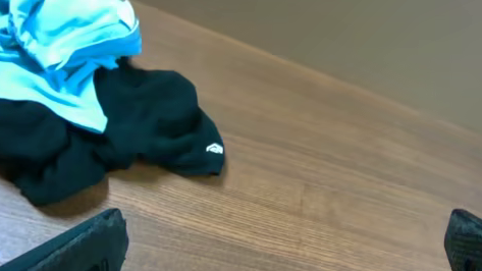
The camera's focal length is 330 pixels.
Q: What lateral and vertical jog brings the TCP onto the line toward the blue cloth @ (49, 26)? Answer in millimeters. Roughly is fine.
A: left 225 millimeters; up 6 millimeters
Q: would 300 millimeters of forward travel leave the gripper short of the small white logo
A: no
Q: Quick one: fingertip distance to the black garment @ (56, 157)? Answer in millimeters. Roughly is fine.
A: 257 millimeters
Q: Along the gripper's pointing direction, would the blue cloth lie beyond a 400 millimeters advance?
A: no
Q: Could you tell me how far to the left or right the small white logo is from the fingers? Answer in millimeters. Roughly is fine.
A: left 81 millimeters
